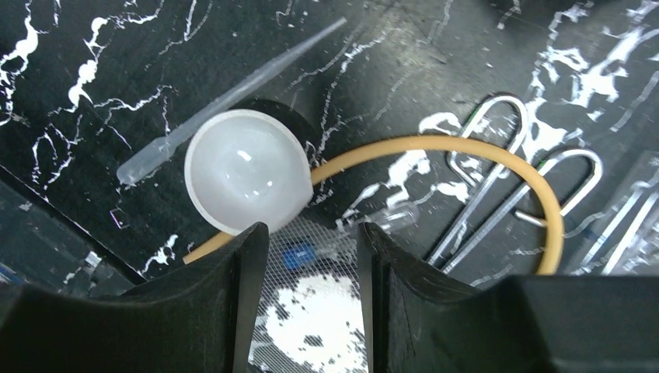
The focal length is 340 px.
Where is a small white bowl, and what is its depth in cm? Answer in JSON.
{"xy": [248, 175], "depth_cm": 18.1}
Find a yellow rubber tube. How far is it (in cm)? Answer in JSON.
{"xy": [476, 148], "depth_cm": 17.3}
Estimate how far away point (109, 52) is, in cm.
17.9
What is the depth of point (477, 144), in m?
0.17
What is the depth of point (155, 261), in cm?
22.3
